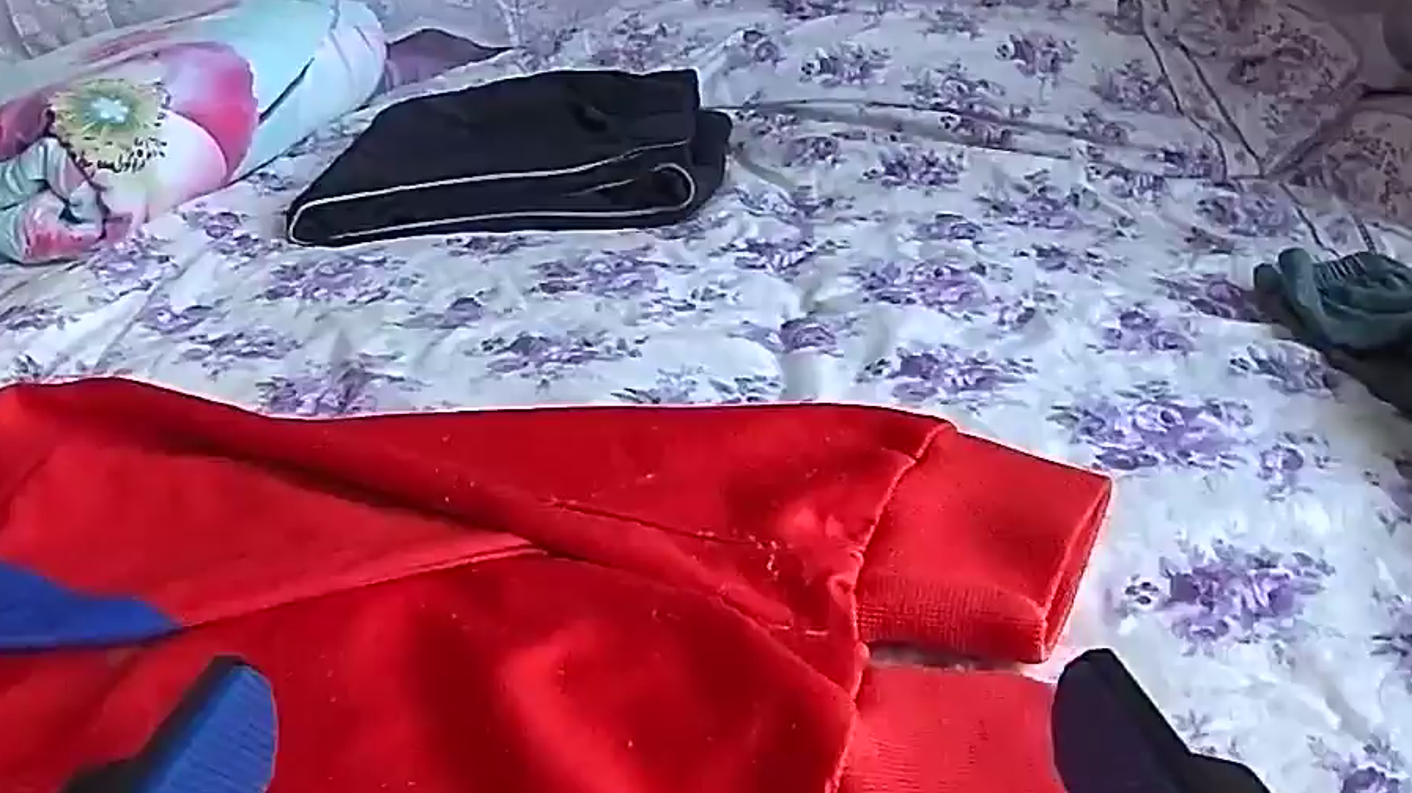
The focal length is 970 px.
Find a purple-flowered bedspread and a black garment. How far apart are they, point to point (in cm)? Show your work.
Purple-flowered bedspread: pixel (1006, 208), depth ≈ 56.0 cm
Black garment: pixel (569, 143), depth ≈ 61.8 cm
Gap in the image plane ≈ 27.6 cm
Depth gap = 61.8 − 56.0 = 5.8 cm
Straight-line distance = √(gap in the image plane² + depth gap²) = √(27.6² + 5.8²) = 28.2 cm
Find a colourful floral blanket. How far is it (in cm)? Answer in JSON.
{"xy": [44, 158], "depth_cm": 53.3}
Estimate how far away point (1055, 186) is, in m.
0.583
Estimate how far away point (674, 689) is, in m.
0.210
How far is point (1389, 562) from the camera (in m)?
0.235
